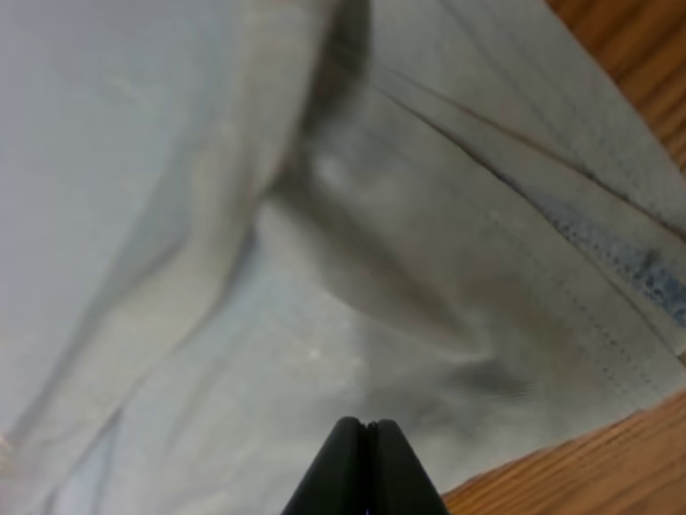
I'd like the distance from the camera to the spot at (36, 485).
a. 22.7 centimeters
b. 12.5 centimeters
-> a
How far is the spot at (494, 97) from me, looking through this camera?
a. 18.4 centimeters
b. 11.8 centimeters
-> b
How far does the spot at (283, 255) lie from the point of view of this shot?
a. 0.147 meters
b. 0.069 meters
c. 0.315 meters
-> a
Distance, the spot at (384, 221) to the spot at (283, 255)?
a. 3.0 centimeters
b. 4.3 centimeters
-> a
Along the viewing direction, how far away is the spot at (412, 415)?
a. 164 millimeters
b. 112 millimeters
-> a
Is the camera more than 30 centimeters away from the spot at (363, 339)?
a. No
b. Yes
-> a
